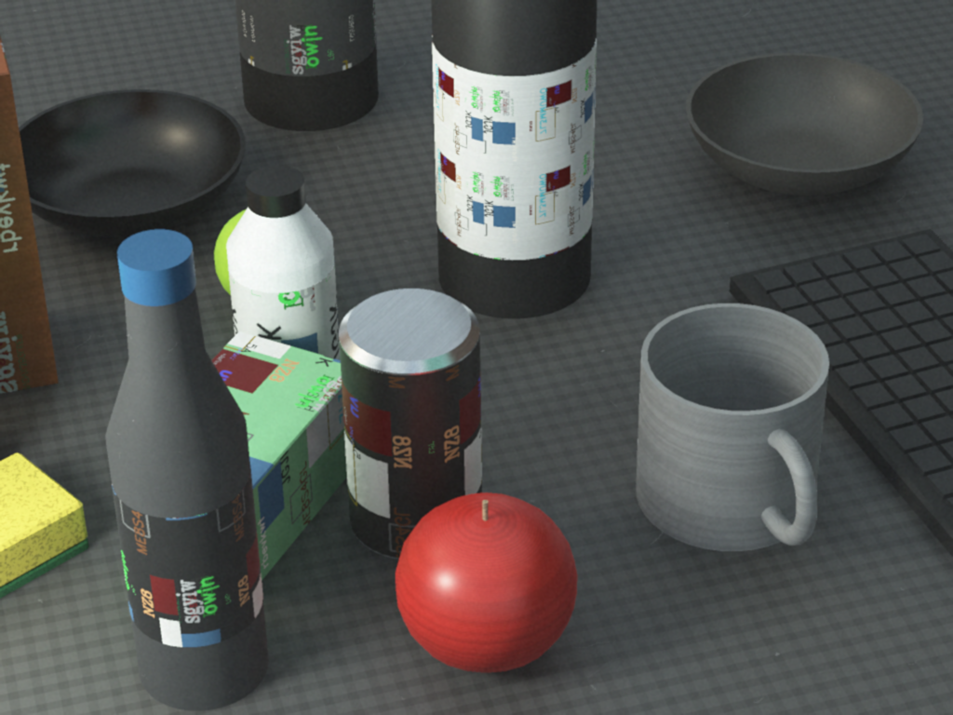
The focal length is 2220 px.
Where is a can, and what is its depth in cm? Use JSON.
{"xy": [409, 411], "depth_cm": 102.2}
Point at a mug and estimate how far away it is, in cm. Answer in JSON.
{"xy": [731, 453], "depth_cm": 105.0}
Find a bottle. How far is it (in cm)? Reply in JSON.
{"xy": [183, 492], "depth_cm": 92.7}
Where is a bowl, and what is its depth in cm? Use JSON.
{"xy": [128, 160], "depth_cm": 137.6}
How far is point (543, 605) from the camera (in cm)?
98.2
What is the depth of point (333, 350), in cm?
118.1
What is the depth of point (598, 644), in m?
1.035
